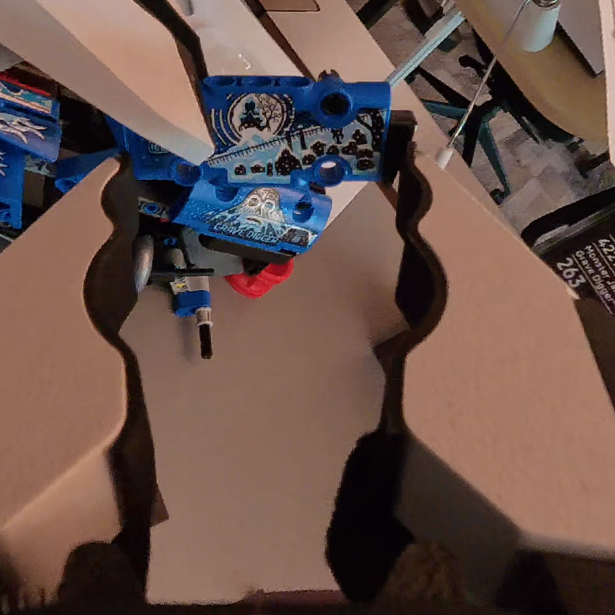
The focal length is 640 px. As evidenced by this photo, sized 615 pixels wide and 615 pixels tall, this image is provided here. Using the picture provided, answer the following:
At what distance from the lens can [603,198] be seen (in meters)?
1.287

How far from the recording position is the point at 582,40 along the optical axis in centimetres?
25.4

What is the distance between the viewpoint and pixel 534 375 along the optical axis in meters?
0.083

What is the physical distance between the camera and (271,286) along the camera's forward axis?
1.032ft

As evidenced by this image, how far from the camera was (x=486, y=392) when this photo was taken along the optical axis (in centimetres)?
8.1

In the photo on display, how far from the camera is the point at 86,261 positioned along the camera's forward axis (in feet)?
0.311

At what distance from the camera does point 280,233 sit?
0.230 metres
